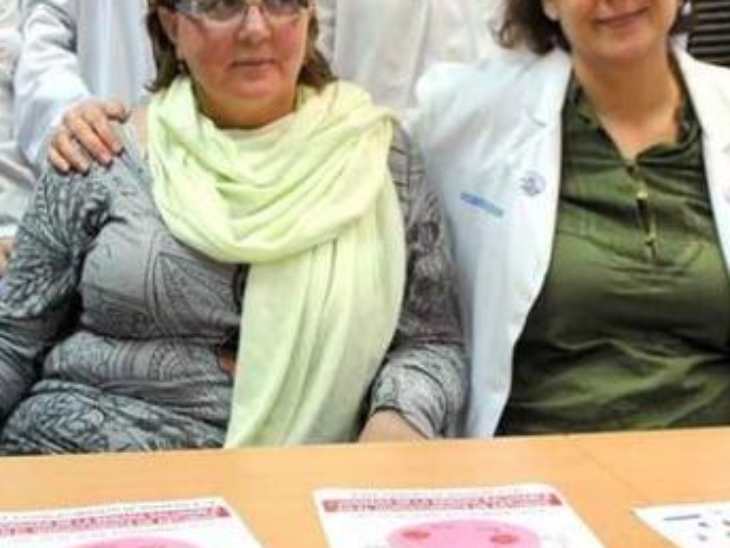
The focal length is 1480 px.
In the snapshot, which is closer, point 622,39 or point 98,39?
point 622,39

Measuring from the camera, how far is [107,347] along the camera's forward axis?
1.97m

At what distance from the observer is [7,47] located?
251cm

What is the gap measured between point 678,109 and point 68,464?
41.7 inches

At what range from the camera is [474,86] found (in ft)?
7.47

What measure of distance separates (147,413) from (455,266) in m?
0.54

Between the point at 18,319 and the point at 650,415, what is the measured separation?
0.88 metres

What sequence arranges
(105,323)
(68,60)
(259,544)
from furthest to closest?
(68,60) > (105,323) > (259,544)

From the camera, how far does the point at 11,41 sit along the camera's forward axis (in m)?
2.51

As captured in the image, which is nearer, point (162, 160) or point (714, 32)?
point (162, 160)

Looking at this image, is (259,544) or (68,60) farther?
(68,60)

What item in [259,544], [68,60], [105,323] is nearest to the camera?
[259,544]

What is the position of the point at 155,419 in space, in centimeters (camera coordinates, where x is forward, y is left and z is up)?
(193, 27, -19)

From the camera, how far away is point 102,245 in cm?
197

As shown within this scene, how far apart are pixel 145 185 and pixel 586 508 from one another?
80 centimetres

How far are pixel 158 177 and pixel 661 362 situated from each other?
74cm

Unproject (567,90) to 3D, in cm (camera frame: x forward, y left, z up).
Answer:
(219, -30, 27)

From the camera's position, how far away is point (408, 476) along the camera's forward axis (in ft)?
5.26

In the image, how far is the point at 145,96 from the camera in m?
2.39

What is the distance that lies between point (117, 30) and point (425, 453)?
1158mm

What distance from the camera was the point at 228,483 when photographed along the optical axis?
1.58 m

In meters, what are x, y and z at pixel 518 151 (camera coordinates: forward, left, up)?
(2.17, -0.23, 0.18)

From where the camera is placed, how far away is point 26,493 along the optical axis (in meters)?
1.55
